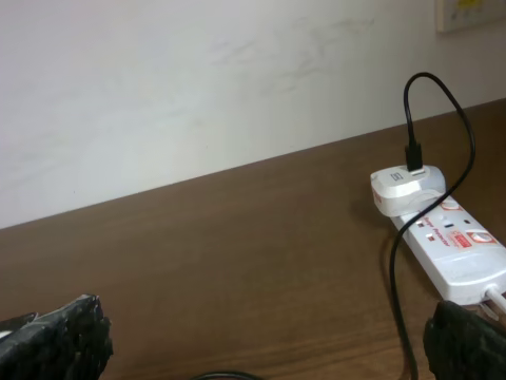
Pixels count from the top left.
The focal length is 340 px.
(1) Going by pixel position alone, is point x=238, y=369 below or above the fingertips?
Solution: Point x=238, y=369 appears below the fingertips in the photo.
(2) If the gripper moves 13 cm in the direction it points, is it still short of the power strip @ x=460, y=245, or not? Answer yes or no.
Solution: Yes.
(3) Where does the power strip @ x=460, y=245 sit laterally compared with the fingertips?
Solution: To line the gripper up with the power strip @ x=460, y=245, it needs to move 0.166 m right.
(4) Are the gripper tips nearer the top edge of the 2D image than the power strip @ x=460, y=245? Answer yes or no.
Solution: No.
